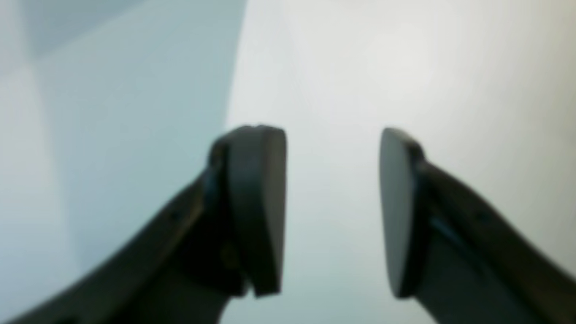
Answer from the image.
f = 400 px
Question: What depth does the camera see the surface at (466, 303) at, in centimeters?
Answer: Roughly 7.1 cm.

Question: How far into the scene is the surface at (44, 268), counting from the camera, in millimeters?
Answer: That's 235 mm.

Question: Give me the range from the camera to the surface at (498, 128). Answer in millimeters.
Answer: About 337 mm.

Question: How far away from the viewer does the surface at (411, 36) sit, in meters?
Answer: 0.351 m from the camera.

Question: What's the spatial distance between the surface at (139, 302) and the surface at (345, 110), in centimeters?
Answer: Roughly 26.2 cm in a straight line.

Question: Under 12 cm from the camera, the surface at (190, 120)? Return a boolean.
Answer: false

